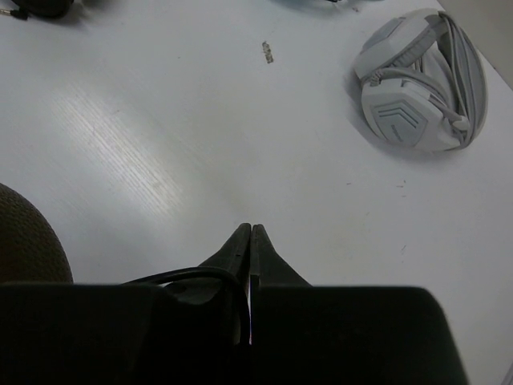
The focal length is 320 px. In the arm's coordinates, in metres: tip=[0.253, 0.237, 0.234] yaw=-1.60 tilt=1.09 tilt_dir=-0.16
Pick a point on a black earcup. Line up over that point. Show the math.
Black earcup: pixel (33, 257)
Going straight down, the gripper lands at: (211, 243)
Gap right in the image ≈ -0.079 m
Gap up in the image ≈ -0.012 m
Image right, in the arm's axes = (cos(yaw), sin(yaw)) = (cos(-1.60), sin(-1.60)) = (-0.029, -1.000)
Image up, in the arm's axes = (-sin(yaw), cos(yaw)) = (1.000, -0.029)
Move = gap right × image right + gap up × image up = -0.079 × (-0.029, -1.000) + (-0.012) × (1.000, -0.029) = (-0.010, 0.079) m
Goal = tip + move = (0.253, 0.237) + (-0.010, 0.079) = (0.243, 0.316) m
Distance to move = √((-0.010)² + 0.079²) = 0.080 m
Already lined up (within 0.02 m)? 0.080 ≥ 0.02, so no
